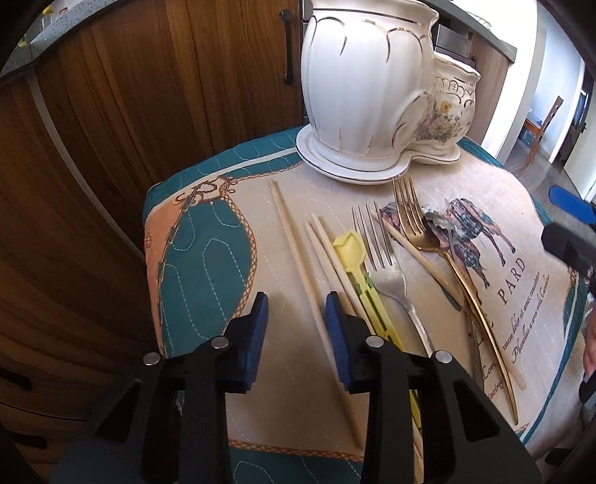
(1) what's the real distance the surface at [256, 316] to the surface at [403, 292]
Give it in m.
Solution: Looks like 0.090 m.
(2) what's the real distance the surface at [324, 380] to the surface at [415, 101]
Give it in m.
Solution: Looks like 0.166 m.
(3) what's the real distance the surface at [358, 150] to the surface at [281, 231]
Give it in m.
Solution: Looks like 0.079 m.
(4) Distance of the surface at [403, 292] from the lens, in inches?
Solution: Around 5.1 in.
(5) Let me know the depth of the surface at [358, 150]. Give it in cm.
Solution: 14.6 cm, roughly.
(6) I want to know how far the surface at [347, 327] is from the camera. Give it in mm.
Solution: Depth: 86 mm.
